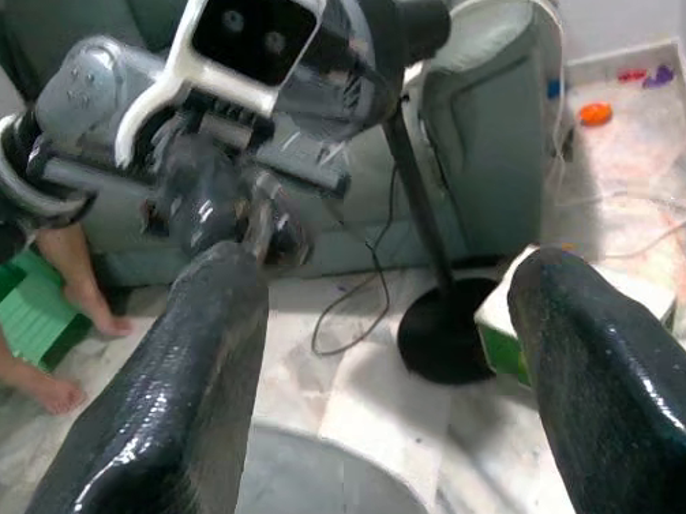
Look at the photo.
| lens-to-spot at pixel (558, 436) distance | 3.3 inches |
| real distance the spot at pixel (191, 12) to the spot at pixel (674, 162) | 46.7 inches |
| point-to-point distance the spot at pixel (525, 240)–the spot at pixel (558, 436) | 40.5 inches |
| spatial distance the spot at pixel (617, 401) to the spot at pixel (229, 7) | 7.5 inches |
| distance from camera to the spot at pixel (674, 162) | 44.0 inches |
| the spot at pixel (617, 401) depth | 2.5 inches |
